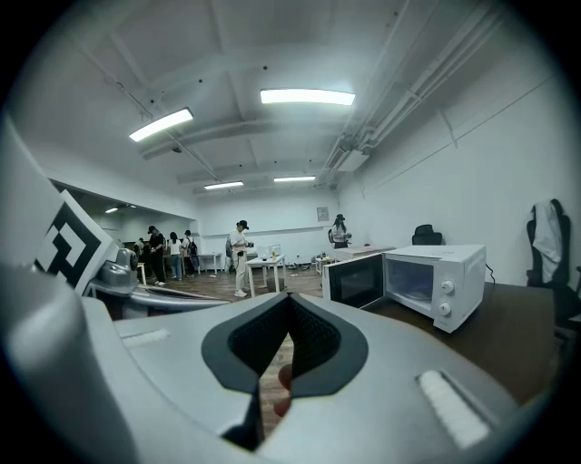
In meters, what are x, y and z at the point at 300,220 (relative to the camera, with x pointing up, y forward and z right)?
(0.241, 5.183, 0.329)

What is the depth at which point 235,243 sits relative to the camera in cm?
290.0

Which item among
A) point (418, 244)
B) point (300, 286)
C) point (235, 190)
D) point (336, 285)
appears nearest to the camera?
point (336, 285)

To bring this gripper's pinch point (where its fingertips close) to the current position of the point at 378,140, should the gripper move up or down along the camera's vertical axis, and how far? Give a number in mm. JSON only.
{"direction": "up", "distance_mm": 1670}

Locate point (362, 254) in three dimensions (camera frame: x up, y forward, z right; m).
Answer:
(-0.502, 2.340, 1.310)

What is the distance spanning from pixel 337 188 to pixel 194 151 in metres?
4.917

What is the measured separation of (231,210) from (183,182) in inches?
78.14

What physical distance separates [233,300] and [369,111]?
14.516 ft

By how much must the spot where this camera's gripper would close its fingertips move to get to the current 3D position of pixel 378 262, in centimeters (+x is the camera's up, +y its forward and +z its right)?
(-12.9, 51.9, 45.1)

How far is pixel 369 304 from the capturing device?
57.6 cm

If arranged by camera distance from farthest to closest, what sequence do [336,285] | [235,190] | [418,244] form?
[235,190]
[418,244]
[336,285]

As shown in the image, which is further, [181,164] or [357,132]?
[181,164]

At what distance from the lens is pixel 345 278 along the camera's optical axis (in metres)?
0.553

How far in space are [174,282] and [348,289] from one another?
5081mm

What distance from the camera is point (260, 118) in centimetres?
222.6

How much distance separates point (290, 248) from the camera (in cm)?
514.7

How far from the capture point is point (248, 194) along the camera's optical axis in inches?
202.62

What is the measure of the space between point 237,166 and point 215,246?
3.161m

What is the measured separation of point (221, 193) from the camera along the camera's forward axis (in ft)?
16.543

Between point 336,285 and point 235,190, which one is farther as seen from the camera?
point 235,190

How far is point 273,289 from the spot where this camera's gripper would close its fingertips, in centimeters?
286.9

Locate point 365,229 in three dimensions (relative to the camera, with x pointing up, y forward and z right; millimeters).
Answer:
(-78, 3594, 2080)

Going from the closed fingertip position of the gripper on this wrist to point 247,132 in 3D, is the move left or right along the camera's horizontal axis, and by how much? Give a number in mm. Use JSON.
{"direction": "left", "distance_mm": 872}

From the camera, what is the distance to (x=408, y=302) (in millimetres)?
448

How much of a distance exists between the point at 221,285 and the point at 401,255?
3.928 m

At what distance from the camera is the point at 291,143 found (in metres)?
3.058

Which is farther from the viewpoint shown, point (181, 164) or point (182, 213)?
point (182, 213)
